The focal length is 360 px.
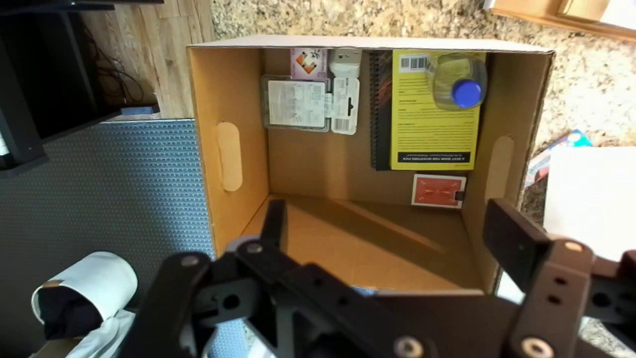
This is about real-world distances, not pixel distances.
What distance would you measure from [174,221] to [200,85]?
65.36 inches

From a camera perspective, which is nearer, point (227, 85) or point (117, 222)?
point (227, 85)

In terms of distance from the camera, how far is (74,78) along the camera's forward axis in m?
1.56

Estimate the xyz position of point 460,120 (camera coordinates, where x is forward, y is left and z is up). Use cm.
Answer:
(59.7, -22.9, 9.8)

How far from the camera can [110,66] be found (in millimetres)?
1644

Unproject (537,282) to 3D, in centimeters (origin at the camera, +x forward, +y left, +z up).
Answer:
(9.1, -5.4, -2.6)

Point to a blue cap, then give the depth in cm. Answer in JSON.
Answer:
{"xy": [465, 93], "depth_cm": 40.9}

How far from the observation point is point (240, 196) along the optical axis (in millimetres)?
595

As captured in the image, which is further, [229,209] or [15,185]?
[15,185]

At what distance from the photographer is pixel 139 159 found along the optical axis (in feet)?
5.94

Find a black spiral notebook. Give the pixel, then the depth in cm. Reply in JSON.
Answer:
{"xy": [380, 114], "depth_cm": 64.7}

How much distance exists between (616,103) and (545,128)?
10.7 cm

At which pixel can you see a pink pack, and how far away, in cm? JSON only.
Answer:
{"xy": [309, 62], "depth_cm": 58.2}

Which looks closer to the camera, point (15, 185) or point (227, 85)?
point (227, 85)

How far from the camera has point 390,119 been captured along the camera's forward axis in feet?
2.12

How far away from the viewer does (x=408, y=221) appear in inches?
26.41

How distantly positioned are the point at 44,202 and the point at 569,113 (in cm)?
243.5

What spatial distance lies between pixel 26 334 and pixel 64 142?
1.69m

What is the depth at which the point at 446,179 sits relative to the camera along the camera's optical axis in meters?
0.67

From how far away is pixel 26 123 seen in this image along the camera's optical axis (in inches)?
41.94

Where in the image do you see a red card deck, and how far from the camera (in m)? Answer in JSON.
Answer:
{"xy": [437, 190], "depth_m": 0.680}

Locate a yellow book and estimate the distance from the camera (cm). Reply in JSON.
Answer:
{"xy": [432, 138], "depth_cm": 61.8}

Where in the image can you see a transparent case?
(297,103)
